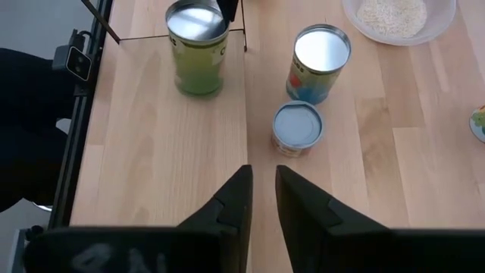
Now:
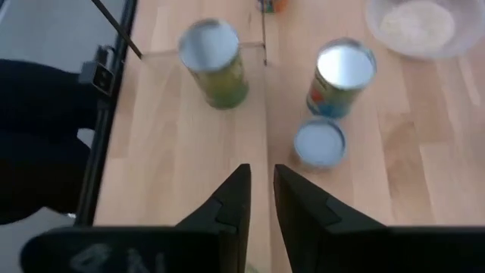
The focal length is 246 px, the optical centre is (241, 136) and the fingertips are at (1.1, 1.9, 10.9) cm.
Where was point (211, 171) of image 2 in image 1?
[191, 159]
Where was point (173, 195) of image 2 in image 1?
[153, 185]
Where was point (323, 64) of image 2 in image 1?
[299, 48]
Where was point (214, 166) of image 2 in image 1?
[194, 154]
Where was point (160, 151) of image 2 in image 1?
[139, 138]
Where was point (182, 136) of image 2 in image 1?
[161, 123]
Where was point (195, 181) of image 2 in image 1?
[175, 170]
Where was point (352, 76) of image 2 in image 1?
[328, 60]
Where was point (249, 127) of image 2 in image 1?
[230, 111]
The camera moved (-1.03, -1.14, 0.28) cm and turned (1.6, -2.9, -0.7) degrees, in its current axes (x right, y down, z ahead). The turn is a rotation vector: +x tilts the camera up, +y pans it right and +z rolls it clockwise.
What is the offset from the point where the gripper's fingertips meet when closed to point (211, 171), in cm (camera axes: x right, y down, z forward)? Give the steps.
Same point in image 1: (191, 159)
Lens distortion: small, but the parallax is too slight for a reliable depth
Estimated depth ≈ 31.7 cm
Right of the camera = (x − centre x) × depth / focal length = (211 − 241) × 31.7 / 246 = -3.9 cm
Down from the camera = (y − centre y) × depth / focal length = (171 − 136) × 31.7 / 246 = 4.5 cm
Offset = (right, down, depth) − fingertips = (-3.9, 4.5, 31.7) − (1.1, 1.9, 10.9) = (-5.0, 2.6, 20.8) cm
If I closed now, would that point be between the fingertips? no
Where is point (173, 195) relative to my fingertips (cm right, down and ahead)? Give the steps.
Same point in image 1: (153, 185)
Lens distortion: small
Without the rotation = (153, 185) rotated by (-1.6, 2.9, 0.7) degrees = (166, 190)
Parallax in x = 166 − 173 = -7 px, too small to triangulate
Estimated depth ≈ 31.2 cm
Right of the camera = (x − centre x) × depth / focal length = (173 − 241) × 31.2 / 246 = -8.6 cm
Down from the camera = (y − centre y) × depth / focal length = (195 − 136) × 31.2 / 246 = 7.5 cm
Offset = (right, down, depth) − fingertips = (-8.6, 7.5, 31.2) − (1.1, 1.9, 10.9) = (-9.7, 5.6, 20.3) cm
If I closed now, would that point be between the fingertips? no
